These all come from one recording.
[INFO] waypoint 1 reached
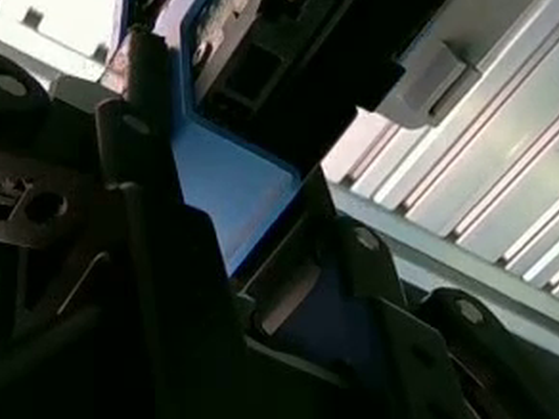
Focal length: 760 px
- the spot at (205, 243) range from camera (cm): 10
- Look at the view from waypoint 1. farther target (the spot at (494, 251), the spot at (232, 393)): spot at (494, 251)
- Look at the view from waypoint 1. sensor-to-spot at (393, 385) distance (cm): 10
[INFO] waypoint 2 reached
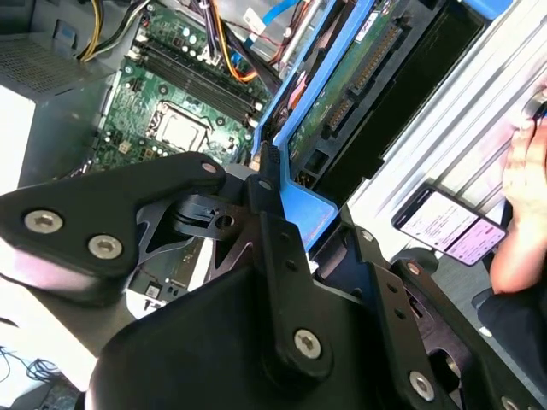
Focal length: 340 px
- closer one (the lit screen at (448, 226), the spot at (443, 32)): spot at (443, 32)
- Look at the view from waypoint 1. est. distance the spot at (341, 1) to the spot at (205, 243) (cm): 5
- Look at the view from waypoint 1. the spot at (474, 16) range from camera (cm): 39
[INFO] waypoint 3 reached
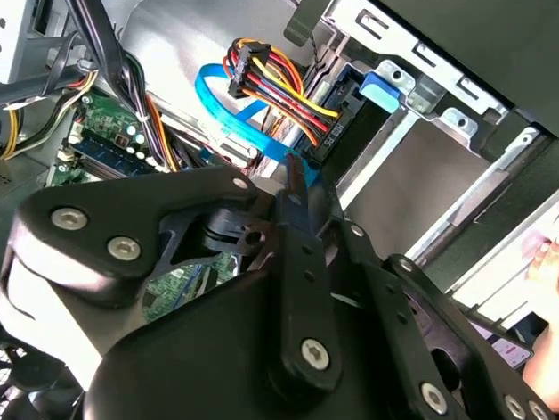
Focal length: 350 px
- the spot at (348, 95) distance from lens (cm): 15
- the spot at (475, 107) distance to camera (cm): 14
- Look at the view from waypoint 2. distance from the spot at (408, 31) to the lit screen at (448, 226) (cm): 44
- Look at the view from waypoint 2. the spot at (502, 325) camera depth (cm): 56
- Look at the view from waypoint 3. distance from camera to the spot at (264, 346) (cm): 7
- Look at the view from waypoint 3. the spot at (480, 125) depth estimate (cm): 15
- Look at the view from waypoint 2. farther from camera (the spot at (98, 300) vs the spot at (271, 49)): spot at (271, 49)
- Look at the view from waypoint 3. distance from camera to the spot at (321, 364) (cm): 7
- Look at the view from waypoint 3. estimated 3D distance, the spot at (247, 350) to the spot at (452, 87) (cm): 12
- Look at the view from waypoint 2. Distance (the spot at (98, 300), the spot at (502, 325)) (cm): 67
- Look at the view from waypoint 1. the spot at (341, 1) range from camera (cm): 13
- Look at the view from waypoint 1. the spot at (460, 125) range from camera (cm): 43
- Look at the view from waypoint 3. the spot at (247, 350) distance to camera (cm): 7
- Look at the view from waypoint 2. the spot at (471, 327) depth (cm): 10
